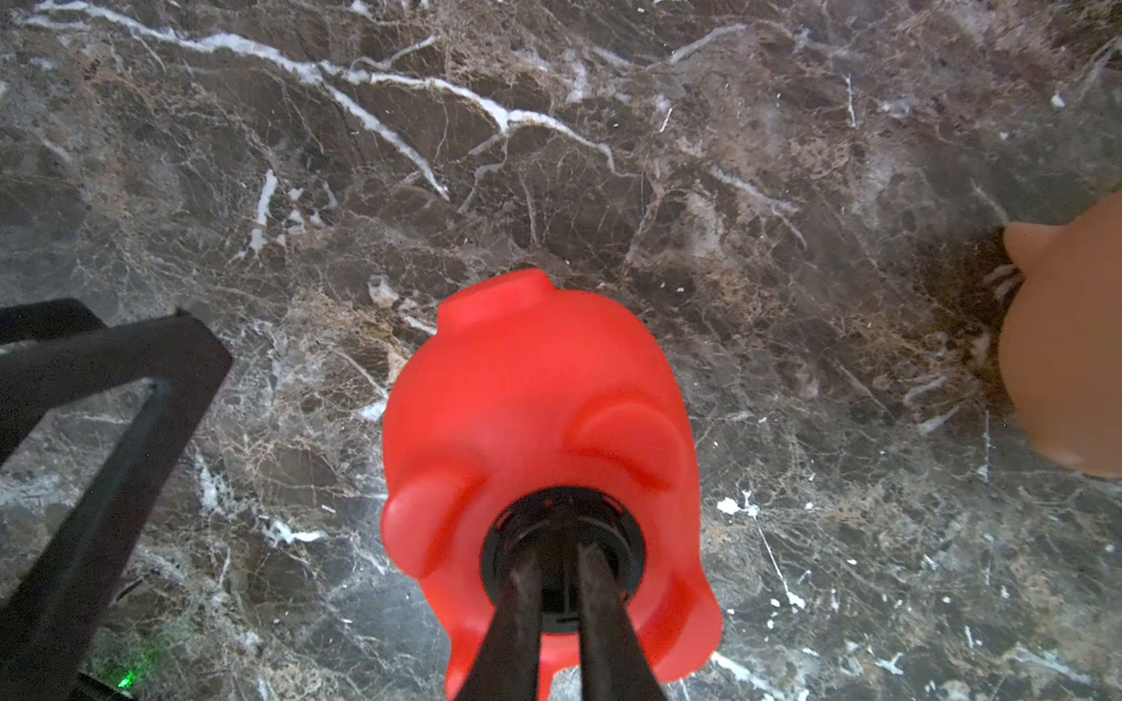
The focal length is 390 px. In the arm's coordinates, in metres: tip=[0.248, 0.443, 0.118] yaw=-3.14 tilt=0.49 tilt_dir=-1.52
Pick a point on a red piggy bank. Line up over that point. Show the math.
Red piggy bank: pixel (533, 389)
Where the gripper would land: (561, 572)
Error right in the picture ~ -0.008 m
Error up in the picture ~ 0.041 m
Picture right, in the arm's axes = (cos(yaw), sin(yaw)) = (cos(-3.14), sin(-3.14)) = (-1.000, -0.002)
Picture up, in the arm's axes = (-sin(yaw), cos(yaw)) = (0.002, -1.000)
Move = error right * picture right + error up * picture up = -0.008 * (-1.000, -0.002) + 0.041 * (0.002, -1.000) = (0.008, -0.041) m
Goal = tip + move = (0.248, 0.443) + (0.008, -0.041) = (0.256, 0.402) m
Distance to move = sqrt(0.008**2 + (-0.041)**2) = 0.042 m
Lined up to begin with (within 0.02 m)? 0.042 >= 0.02, so no
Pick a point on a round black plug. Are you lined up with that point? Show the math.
Round black plug: pixel (626, 541)
Where the gripper would land: (561, 572)
Error right in the picture ~ 0.016 m
Error up in the picture ~ 0.005 m
Picture right, in the arm's axes = (cos(yaw), sin(yaw)) = (cos(-3.14), sin(-3.14)) = (-1.000, -0.002)
Picture up, in the arm's axes = (-sin(yaw), cos(yaw)) = (0.002, -1.000)
Move = error right * picture right + error up * picture up = 0.016 * (-1.000, -0.002) + 0.005 * (0.002, -1.000) = (-0.016, -0.005) m
Goal = tip + move = (0.248, 0.443) + (-0.016, -0.005) = (0.232, 0.438) m
Distance to move = sqrt((-0.016)**2 + (-0.005)**2) = 0.017 m
Lined up (within 0.02 m)? 0.017 < 0.02, so yes
